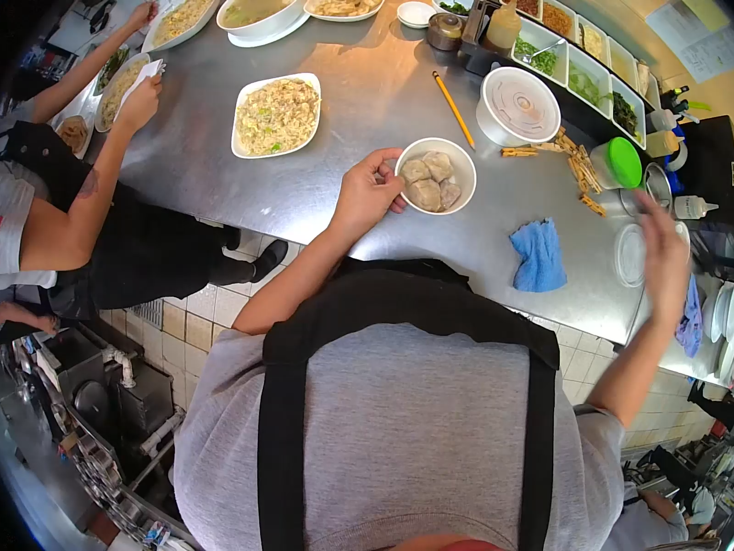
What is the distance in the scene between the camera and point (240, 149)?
0.391m

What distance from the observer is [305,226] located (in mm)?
441

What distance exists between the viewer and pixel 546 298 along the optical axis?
440 millimetres

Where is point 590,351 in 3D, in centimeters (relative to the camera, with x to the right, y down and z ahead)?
(135.5, 45.2, 127.2)

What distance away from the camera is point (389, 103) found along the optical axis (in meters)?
0.409

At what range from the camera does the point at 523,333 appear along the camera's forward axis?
0.209m

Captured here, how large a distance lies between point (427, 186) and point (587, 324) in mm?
427

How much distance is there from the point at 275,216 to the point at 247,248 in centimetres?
98.3

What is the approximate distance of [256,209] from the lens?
0.439 meters

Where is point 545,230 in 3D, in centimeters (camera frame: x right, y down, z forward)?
(30.4, -8.2, 40.9)

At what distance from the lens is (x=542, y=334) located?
0.216 m

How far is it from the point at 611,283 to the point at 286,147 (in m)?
0.671

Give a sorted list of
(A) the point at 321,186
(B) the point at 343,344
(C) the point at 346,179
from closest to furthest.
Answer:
1. (B) the point at 343,344
2. (C) the point at 346,179
3. (A) the point at 321,186

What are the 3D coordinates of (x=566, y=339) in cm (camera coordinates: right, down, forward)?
(112.7, 35.5, 127.6)

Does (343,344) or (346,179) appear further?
(346,179)

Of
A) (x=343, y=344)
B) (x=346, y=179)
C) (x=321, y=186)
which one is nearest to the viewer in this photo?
(x=343, y=344)

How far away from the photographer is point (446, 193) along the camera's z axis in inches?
15.19

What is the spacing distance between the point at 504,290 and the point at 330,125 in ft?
1.329

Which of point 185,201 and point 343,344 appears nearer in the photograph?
point 343,344

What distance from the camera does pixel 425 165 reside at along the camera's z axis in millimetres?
374

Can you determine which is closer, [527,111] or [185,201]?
[527,111]

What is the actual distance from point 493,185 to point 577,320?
1.032ft

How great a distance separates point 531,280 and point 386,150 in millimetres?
315
